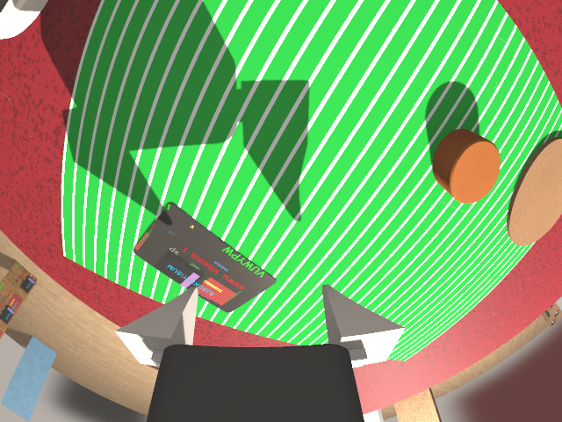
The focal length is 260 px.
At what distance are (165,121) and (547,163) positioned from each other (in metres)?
0.259

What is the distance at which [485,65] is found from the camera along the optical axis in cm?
9.8

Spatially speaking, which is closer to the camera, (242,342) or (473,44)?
(473,44)

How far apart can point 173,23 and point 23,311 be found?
2901mm

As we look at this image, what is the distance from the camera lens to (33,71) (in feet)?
0.291

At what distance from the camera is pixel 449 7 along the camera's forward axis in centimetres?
8.4

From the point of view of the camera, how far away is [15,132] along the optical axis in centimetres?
10.5

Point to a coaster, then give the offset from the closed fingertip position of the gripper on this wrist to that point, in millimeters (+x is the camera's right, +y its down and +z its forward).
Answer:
[536, 195], offset (216, -56, -3)

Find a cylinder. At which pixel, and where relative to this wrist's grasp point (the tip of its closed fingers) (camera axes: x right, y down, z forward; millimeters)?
(466,165), offset (106, -66, -32)

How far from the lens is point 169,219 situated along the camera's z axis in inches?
5.63

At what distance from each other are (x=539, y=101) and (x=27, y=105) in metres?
0.331

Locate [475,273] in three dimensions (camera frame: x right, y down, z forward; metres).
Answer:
(0.172, 0.056, 0.183)

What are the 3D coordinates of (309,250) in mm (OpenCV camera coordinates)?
(17, 24, 158)

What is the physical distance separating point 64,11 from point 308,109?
14.5cm

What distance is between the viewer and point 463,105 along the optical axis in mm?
111

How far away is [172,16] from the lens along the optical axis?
3.46 inches

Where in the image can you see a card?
[201, 260]

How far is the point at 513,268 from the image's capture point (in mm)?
187

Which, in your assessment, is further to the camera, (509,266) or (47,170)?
(509,266)

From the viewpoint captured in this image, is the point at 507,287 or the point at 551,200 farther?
the point at 507,287
